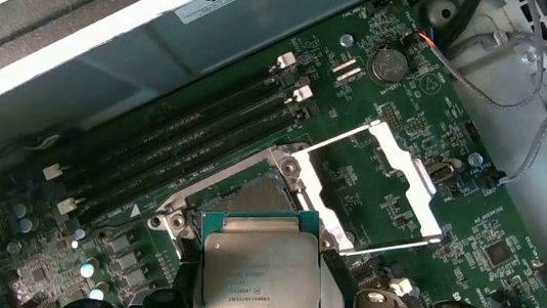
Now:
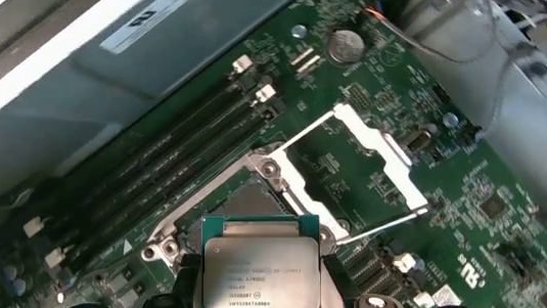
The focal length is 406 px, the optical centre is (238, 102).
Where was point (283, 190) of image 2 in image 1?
[298, 191]
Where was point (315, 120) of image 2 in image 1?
[346, 130]
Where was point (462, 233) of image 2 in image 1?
[462, 272]
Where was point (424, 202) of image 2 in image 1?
[439, 232]
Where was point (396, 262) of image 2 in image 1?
[393, 284]
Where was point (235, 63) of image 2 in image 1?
[280, 58]
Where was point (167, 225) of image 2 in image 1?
[178, 199]
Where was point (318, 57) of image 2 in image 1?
[359, 70]
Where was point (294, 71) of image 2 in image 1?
[334, 78]
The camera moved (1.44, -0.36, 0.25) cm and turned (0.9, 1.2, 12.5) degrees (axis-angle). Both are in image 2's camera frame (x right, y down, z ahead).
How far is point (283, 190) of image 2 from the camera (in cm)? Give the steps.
In image 1: (298, 191)
Lens distortion: small
Without the rotation = (298, 191) rotated by (-0.9, -1.2, -12.5) degrees = (308, 183)
Shift in x = 308 - 283 = 25 px
Pixels from centre = 308 - 238 = 70 px
Depth = (focal length * move right - pixels from centre * move ahead) / shift = (406 * 1.44 - 70 * 0.25) / 25 = (584.64 - 17.5) / 25 = 567.14 / 25 = 22.7 cm
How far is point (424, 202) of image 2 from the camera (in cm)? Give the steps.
In image 1: (439, 232)
Lens distortion: small
Without the rotation = (439, 232) rotated by (-0.9, -1.2, -12.5) degrees = (453, 192)
Shift in x = 453 - 424 = 29 px
Pixels from centre = 453 - 238 = 215 px
Depth = (focal length * move right - pixels from centre * move ahead) / shift = (406 * 1.44 - 215 * 0.25) / 29 = (584.64 - 53.75) / 29 = 530.89 / 29 = 18.3 cm
